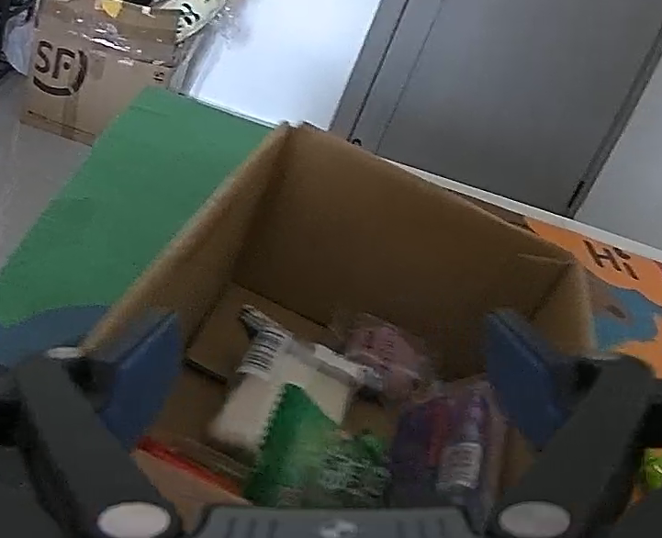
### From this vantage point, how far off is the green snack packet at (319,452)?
22.1 cm

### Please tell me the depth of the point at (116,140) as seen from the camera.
46.1 cm

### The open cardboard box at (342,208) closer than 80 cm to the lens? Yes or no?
Yes

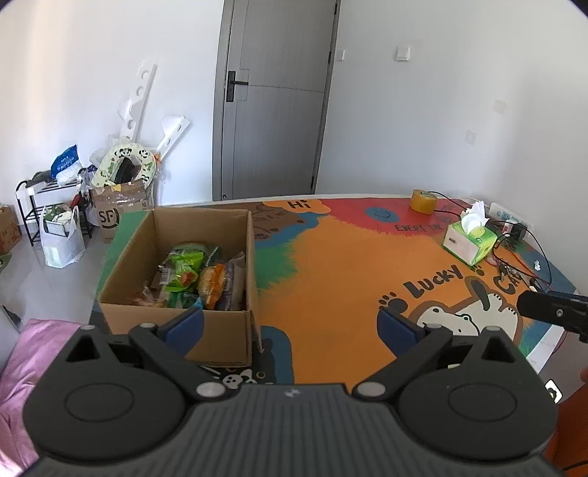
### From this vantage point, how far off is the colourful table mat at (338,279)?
45.4 cm

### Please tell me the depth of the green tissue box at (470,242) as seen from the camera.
51.3 cm

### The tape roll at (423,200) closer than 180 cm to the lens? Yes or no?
Yes

